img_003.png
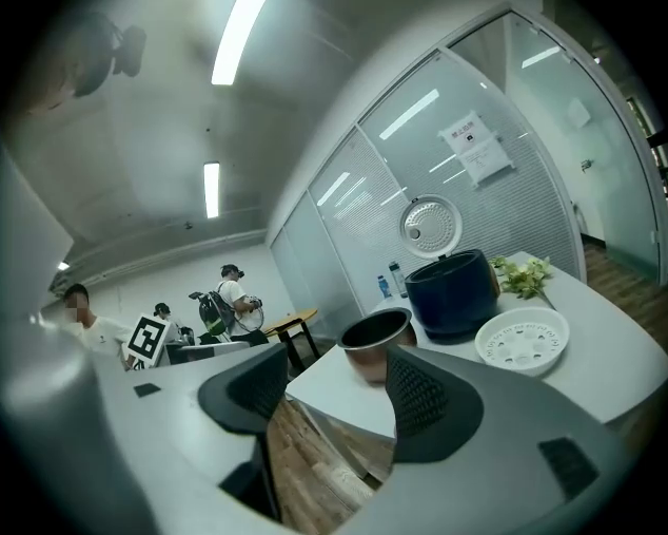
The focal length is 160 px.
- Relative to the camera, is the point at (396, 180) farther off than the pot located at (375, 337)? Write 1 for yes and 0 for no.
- 1
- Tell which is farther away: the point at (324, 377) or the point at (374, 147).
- the point at (374, 147)
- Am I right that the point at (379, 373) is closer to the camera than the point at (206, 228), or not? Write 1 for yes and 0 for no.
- 1
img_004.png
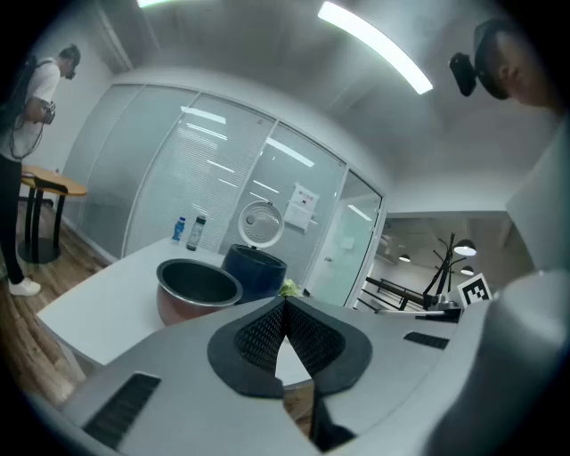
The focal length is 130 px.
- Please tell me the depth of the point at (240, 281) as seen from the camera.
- about 0.46 m
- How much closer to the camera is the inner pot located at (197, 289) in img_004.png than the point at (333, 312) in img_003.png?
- 2.17 m
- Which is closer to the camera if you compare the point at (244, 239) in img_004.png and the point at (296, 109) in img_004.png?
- the point at (244, 239) in img_004.png
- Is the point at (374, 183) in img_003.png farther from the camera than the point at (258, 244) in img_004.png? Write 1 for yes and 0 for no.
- 1
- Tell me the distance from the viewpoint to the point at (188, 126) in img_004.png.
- about 1.12 m
